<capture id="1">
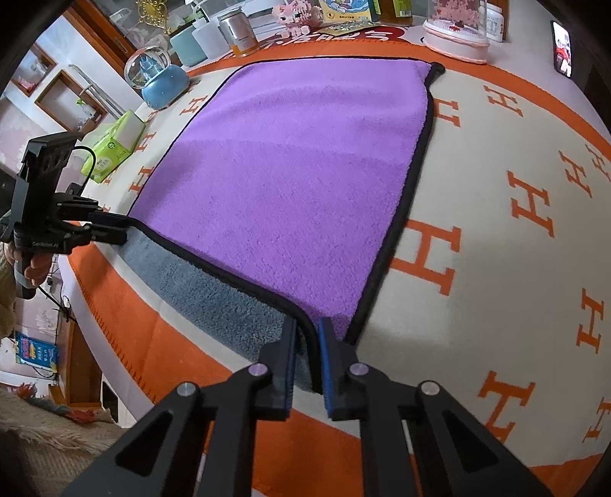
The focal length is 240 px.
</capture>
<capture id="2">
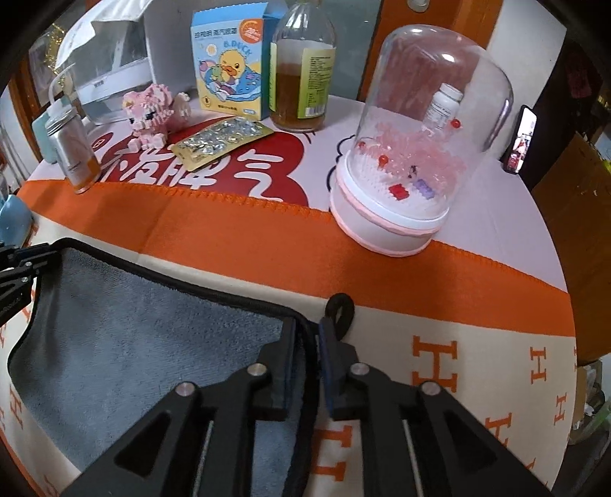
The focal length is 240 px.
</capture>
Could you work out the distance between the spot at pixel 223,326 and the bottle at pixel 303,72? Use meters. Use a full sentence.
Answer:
The distance of the spot at pixel 223,326 from the bottle at pixel 303,72 is about 0.252 m.
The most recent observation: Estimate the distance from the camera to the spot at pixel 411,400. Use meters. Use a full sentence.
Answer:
The range from the camera to the spot at pixel 411,400 is 0.064 m.
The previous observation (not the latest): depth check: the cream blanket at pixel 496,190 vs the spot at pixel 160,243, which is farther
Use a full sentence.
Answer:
Checking the cream blanket at pixel 496,190 against the spot at pixel 160,243, the farther from the camera turns out to be the spot at pixel 160,243.
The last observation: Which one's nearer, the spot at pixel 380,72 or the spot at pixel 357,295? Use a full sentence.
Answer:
Between the spot at pixel 380,72 and the spot at pixel 357,295, the lens is nearest to the spot at pixel 380,72.
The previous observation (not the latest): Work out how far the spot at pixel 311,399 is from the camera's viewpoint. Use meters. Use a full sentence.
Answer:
Relative to the camera, the spot at pixel 311,399 sits at a depth of 0.122 m.
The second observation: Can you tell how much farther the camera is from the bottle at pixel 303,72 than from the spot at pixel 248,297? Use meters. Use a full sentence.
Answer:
The front-to-back separation from the spot at pixel 248,297 back to the bottle at pixel 303,72 is 0.029 m.
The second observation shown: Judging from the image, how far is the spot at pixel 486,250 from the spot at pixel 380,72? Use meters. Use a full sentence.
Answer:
The direct distance between the spot at pixel 486,250 and the spot at pixel 380,72 works out to 0.218 m.
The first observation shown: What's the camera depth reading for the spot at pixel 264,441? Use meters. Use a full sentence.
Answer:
Measured from the camera, the spot at pixel 264,441 is 0.119 m away.
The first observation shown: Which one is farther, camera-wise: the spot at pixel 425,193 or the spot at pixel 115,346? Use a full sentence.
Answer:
Of the spot at pixel 425,193 and the spot at pixel 115,346, the more distant from the viewpoint is the spot at pixel 115,346.
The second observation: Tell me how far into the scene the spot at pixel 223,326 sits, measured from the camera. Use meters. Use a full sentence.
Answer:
The estimated depth of the spot at pixel 223,326 from the camera is 0.138 m.
